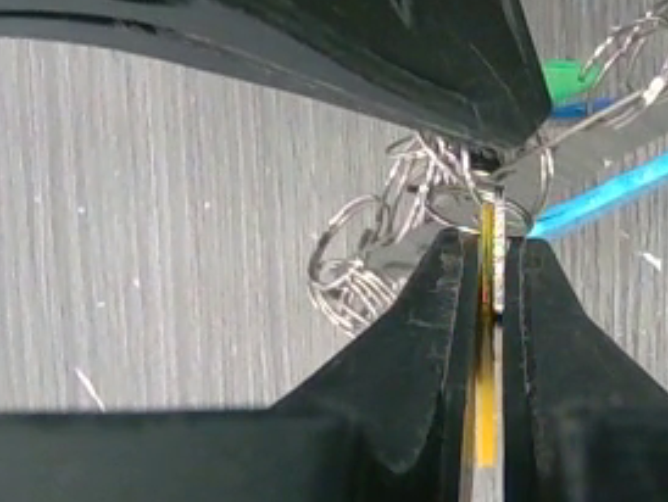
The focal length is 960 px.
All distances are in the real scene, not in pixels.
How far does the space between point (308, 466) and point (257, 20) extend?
0.080 m

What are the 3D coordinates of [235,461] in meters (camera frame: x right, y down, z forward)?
(-0.003, 0.007, 0.035)

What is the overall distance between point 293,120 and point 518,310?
28.5cm

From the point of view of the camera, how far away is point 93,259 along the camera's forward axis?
1.487 feet

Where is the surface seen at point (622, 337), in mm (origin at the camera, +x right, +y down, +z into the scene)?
(100, 31, 326)

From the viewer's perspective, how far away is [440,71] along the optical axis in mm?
137

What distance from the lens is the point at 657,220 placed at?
12.23 inches

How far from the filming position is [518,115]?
5.93 inches

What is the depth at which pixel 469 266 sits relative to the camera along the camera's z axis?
4.86 inches

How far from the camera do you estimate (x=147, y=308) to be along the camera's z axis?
441mm

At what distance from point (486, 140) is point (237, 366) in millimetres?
286

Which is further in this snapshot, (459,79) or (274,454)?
(459,79)

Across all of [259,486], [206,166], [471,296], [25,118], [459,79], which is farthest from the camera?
[25,118]

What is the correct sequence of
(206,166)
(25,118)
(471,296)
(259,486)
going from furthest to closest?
(25,118) → (206,166) → (471,296) → (259,486)

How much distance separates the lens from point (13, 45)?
0.455 metres

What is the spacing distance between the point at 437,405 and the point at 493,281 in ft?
0.137

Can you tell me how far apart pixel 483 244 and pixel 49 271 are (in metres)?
0.367

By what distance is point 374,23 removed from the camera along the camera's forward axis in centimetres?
12.8

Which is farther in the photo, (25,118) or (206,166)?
(25,118)

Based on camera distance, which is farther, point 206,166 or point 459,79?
point 206,166

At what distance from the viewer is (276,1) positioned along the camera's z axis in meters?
0.108

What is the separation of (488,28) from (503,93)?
1.1 cm

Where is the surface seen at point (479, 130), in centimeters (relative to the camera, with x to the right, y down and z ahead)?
(2.2, -1.9, 14.6)
